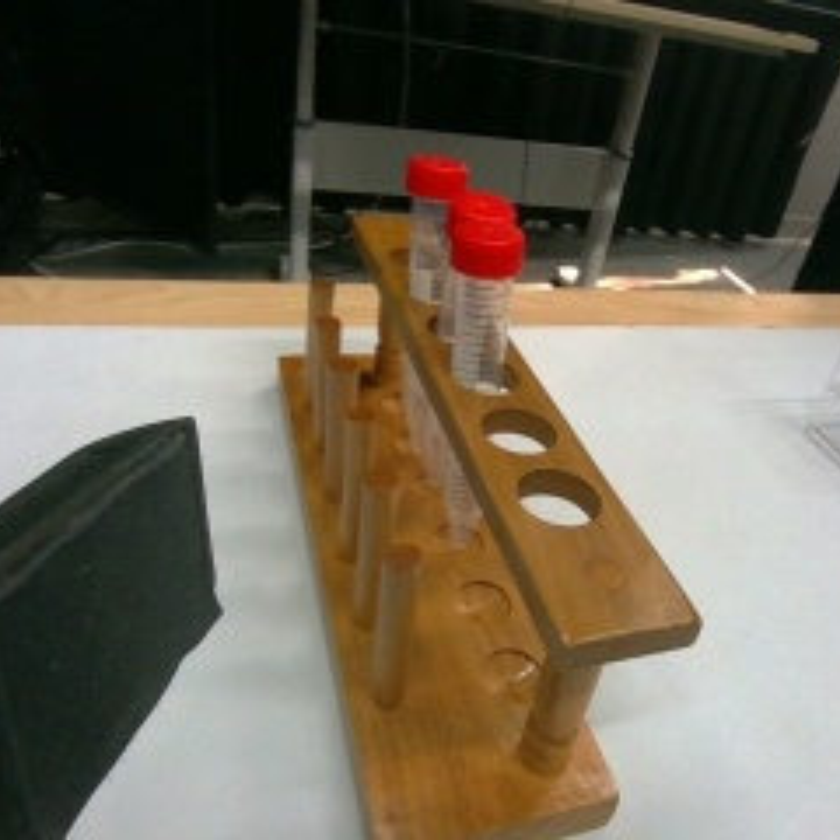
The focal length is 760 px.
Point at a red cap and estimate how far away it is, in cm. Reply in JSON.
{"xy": [488, 243], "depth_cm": 21.1}
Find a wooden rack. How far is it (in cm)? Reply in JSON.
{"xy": [477, 628], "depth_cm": 24.7}
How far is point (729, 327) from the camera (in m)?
0.529
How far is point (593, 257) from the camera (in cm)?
194.5
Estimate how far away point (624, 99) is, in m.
1.750
